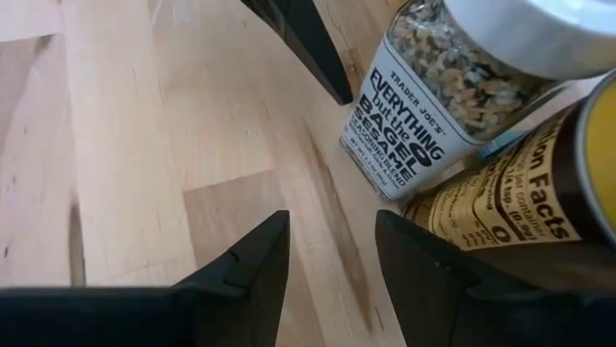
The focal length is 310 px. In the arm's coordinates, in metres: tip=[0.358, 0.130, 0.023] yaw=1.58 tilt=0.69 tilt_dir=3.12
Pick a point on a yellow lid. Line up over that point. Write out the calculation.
Yellow lid: at (603, 154)
Where the gripper would land: (327, 239)
Gap right in the picture ≈ 0.043 m
Gap up in the picture ≈ 0.004 m
Picture right, in the arm's axes = (cos(yaw), sin(yaw)) = (cos(1.58), sin(1.58)) = (-0.009, 1.000)
Picture up, in the arm's axes = (-sin(yaw), cos(yaw)) = (-1.000, -0.009)
Move = gap right × picture right + gap up × picture up = 0.043 × (-0.009, 1.000) + 0.004 × (-1.000, -0.009) = (-0.004, 0.043) m
Goal = tip + move = (0.358, 0.130) + (-0.004, 0.043) = (0.354, 0.173) m
Distance to move = √((-0.004)² + 0.043²) = 0.043 m
Lined up already (within 0.02 m)? 0.043 ≥ 0.02, so no
